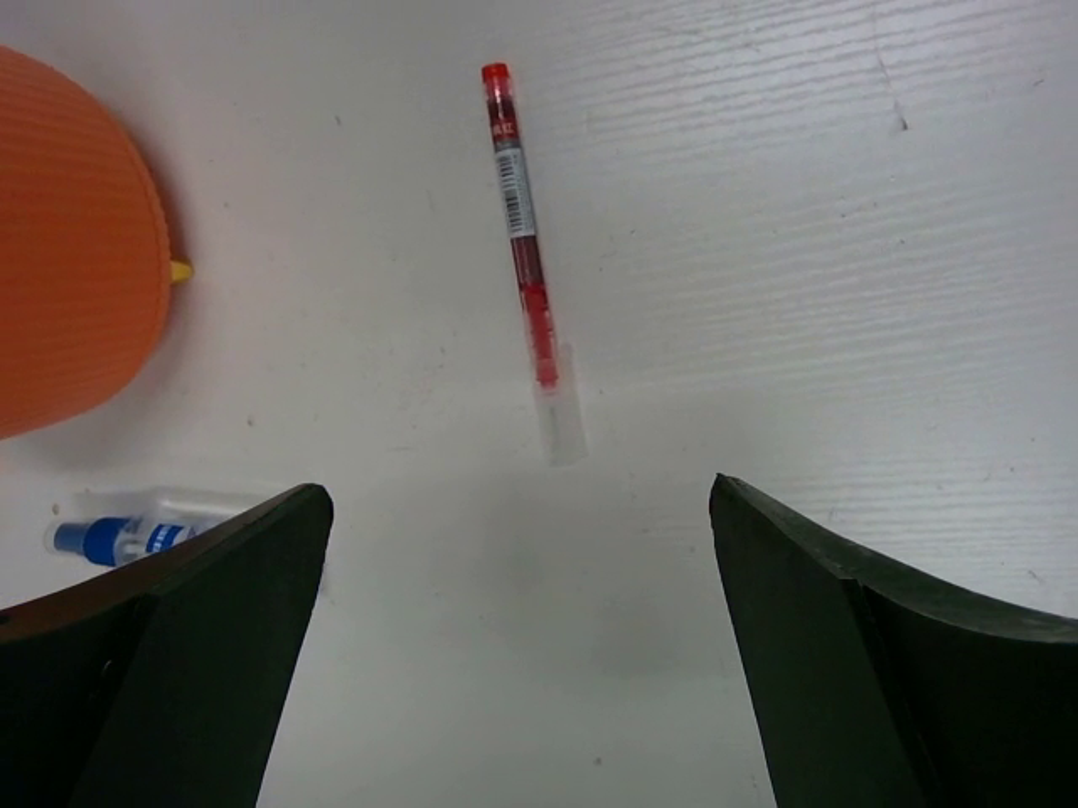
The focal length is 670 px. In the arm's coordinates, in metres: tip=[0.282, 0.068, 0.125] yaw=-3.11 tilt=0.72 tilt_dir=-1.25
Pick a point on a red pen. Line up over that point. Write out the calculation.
Red pen: at (556, 394)
Going straight down, the gripper lands at: (597, 407)
Error right in the image ≈ -0.015 m
Error up in the image ≈ 0.004 m
Image right, in the arm's axes = (cos(yaw), sin(yaw)) = (cos(-3.11), sin(-3.11)) = (-1.000, -0.032)
Image up, in the arm's axes = (-sin(yaw), cos(yaw)) = (0.032, -1.000)
Move = error right × image right + error up × image up = -0.015 × (-1.000, -0.032) + 0.004 × (0.032, -1.000) = (0.015, -0.004) m
New position = tip + move = (0.282, 0.068) + (0.015, -0.004) = (0.297, 0.064) m
Length of the move = √(0.015² + (-0.004)²) = 0.016 m
Lined up already (within 0.02 m)? 0.016 < 0.02, so yes
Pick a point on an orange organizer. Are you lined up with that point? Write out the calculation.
Orange organizer: at (85, 236)
Going straight down, the gripper lands at: (597, 407)
Error right in the image ≈ -0.160 m
Error up in the image ≈ 0.064 m
Image right, in the arm's axes = (cos(yaw), sin(yaw)) = (cos(-3.11), sin(-3.11)) = (-1.000, -0.032)
Image up, in the arm's axes = (-sin(yaw), cos(yaw)) = (0.032, -1.000)
Move = error right × image right + error up × image up = -0.160 × (-1.000, -0.032) + 0.064 × (0.032, -1.000) = (0.162, -0.059) m
New position = tip + move = (0.282, 0.068) + (0.162, -0.059) = (0.444, 0.009) m
Length of the move = √(0.162² + (-0.059)²) = 0.172 m
Lined up (within 0.02 m)? 0.172 ≥ 0.02, so no
